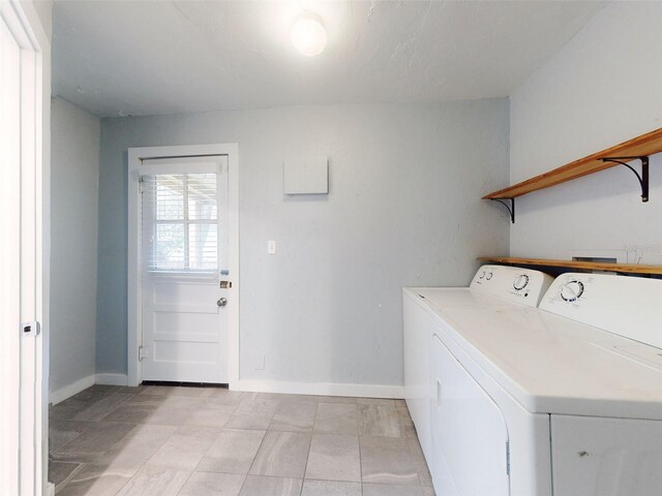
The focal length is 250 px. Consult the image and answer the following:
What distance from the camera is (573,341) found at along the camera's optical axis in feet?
2.57

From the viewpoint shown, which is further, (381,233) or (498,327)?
(381,233)

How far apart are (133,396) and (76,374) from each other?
52 cm

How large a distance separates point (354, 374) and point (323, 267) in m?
0.88

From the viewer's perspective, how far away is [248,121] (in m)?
2.05

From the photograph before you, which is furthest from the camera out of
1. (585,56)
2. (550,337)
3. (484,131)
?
(484,131)

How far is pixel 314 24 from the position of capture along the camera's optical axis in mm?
1166

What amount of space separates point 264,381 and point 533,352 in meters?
1.88

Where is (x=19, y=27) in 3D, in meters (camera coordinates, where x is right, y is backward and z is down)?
(-1.21, -0.97, -0.86)

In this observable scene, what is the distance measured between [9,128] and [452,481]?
220cm

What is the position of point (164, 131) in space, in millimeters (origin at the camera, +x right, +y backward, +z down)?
(-1398, -2113, -980)

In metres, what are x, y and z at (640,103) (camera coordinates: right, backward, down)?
(1.28, -1.04, -0.60)

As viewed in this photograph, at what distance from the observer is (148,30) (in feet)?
4.31

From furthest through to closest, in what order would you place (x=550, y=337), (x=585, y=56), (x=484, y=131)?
(x=484, y=131), (x=585, y=56), (x=550, y=337)

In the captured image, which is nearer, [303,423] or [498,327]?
[498,327]

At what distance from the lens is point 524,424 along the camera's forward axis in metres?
0.53

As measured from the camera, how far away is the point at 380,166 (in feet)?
6.45

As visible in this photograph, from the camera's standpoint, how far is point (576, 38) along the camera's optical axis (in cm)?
132

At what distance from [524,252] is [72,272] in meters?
3.38

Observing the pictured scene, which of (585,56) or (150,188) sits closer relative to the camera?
(585,56)

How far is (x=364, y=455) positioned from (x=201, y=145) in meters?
2.47

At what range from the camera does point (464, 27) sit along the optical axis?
4.23 feet

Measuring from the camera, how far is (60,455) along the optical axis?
1399 millimetres
